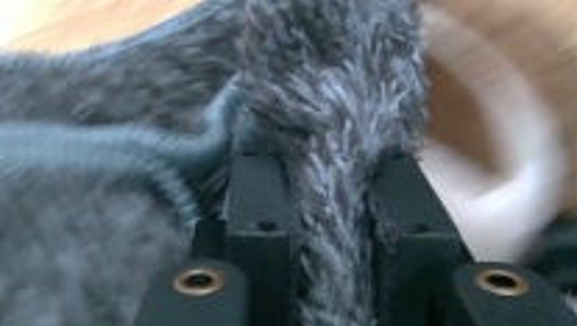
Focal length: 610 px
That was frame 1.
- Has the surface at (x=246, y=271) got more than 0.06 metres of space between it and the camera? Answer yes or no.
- Yes
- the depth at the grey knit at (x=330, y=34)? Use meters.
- Approx. 0.111 metres
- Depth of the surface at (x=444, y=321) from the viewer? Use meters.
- Approx. 0.077 metres
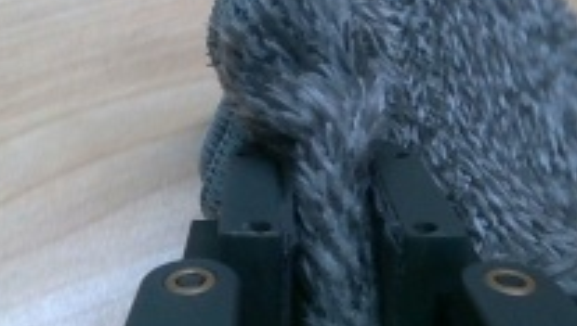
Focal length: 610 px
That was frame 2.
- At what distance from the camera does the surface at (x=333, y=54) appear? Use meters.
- Approx. 0.106 metres
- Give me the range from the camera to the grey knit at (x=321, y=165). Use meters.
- Approx. 0.096 metres
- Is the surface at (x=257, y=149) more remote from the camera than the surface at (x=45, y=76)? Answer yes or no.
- No
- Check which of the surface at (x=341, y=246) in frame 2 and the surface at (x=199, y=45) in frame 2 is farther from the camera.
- The surface at (x=199, y=45) in frame 2
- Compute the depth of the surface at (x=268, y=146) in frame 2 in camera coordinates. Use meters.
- Approx. 0.104 metres
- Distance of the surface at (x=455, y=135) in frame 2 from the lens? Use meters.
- Approx. 0.122 metres
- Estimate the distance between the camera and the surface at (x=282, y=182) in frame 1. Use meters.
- Approx. 0.098 metres
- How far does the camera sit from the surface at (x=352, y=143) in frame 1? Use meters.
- Approx. 0.101 metres
